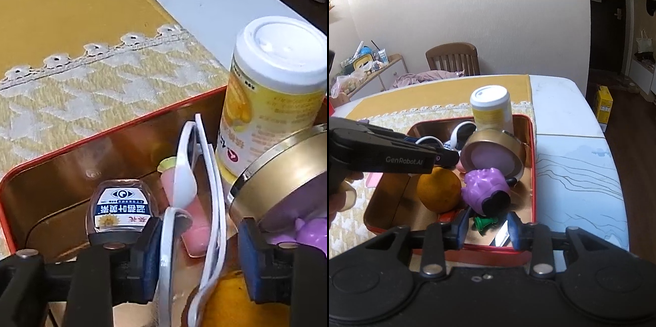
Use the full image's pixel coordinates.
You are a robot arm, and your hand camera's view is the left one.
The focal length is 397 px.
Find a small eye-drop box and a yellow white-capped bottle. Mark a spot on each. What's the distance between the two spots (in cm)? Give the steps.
Small eye-drop box: pixel (121, 203), depth ≈ 20.6 cm
Yellow white-capped bottle: pixel (274, 98), depth ≈ 16.1 cm
Gap across the image ≈ 8.9 cm
Depth gap = 20.6 - 16.1 = 4.5 cm
Distance = sqrt(gap across the image^2 + depth gap^2) = sqrt(8.9^2 + 4.5^2) = 10.0 cm
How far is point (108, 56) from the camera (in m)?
0.326
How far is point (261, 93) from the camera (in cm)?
16.2
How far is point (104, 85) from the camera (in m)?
0.302
